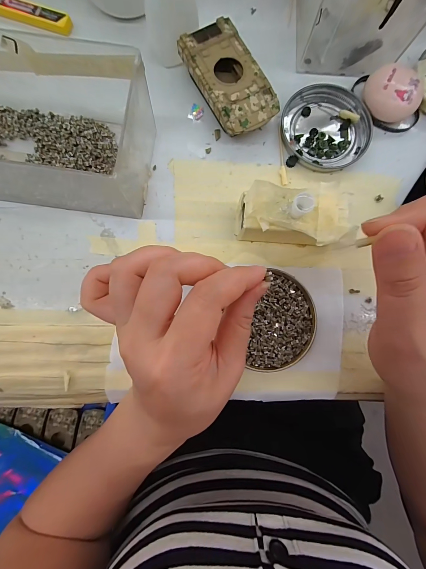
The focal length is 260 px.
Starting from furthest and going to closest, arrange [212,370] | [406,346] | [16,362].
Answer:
[16,362], [212,370], [406,346]

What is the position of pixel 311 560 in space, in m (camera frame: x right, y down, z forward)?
(0.063, 0.175, 0.168)

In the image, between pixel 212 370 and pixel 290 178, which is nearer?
pixel 212 370

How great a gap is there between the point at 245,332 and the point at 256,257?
0.293 feet

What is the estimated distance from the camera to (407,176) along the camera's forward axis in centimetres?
23.7

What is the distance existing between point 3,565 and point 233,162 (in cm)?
37.0

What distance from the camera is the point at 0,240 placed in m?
0.221

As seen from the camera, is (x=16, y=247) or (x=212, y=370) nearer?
(x=212, y=370)

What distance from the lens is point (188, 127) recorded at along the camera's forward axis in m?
0.241

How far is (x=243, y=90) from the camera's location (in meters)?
0.217

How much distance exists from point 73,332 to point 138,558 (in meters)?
0.157

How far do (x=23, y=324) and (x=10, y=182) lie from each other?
116mm

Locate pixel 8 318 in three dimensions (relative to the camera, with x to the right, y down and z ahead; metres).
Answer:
(-0.164, 0.027, 0.212)

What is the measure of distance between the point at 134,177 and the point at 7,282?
13.7 centimetres

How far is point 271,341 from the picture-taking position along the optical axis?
209 mm

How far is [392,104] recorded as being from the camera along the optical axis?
224 millimetres

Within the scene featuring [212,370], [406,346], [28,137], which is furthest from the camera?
[28,137]

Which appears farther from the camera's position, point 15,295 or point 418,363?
point 15,295

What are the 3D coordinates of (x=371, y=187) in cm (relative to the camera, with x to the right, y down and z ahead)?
(14.1, -8.6, 23.6)

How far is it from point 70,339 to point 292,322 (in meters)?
0.178

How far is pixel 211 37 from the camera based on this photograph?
222 millimetres

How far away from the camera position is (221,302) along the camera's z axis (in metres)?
0.126

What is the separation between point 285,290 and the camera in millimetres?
216
